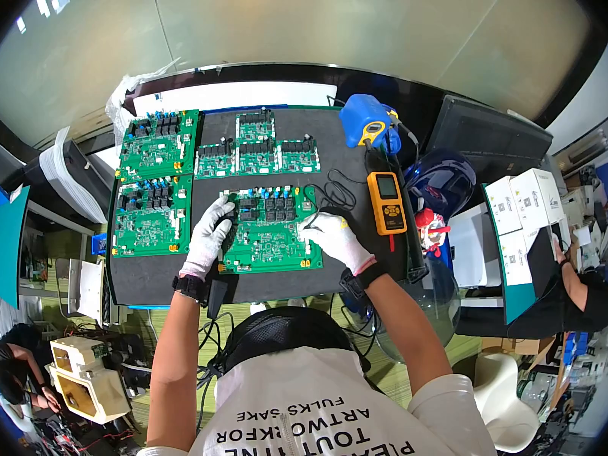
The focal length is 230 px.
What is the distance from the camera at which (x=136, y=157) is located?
42.2cm

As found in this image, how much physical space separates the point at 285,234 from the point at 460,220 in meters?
1.07

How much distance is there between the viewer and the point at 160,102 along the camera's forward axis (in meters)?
0.70

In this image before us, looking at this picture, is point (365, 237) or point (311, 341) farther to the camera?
point (365, 237)

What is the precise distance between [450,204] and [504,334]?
31.62 inches

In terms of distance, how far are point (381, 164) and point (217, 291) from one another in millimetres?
461

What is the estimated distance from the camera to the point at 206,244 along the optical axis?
0.37 metres

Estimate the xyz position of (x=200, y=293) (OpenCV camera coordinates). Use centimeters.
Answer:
(-17.1, 10.8, 35.0)

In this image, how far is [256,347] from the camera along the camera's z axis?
0.36 metres

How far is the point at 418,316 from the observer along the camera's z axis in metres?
0.30

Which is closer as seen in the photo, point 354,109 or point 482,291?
point 354,109

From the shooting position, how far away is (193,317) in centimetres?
31.6

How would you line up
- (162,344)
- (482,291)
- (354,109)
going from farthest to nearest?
1. (482,291)
2. (354,109)
3. (162,344)

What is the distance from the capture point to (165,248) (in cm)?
41.1

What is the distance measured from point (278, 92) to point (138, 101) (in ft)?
1.91

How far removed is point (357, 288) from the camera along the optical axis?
1.296ft

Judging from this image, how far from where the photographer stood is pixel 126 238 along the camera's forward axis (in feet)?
1.32

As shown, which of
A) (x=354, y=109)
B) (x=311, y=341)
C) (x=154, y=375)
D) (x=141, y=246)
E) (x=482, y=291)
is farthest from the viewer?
(x=482, y=291)

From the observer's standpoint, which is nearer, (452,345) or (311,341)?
(311,341)

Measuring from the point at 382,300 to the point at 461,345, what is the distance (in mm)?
1606

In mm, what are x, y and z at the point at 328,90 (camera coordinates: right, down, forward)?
(92, -520, 771)

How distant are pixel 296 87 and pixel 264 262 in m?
0.72

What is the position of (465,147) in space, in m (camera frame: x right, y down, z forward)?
(0.738, -0.373, 0.837)
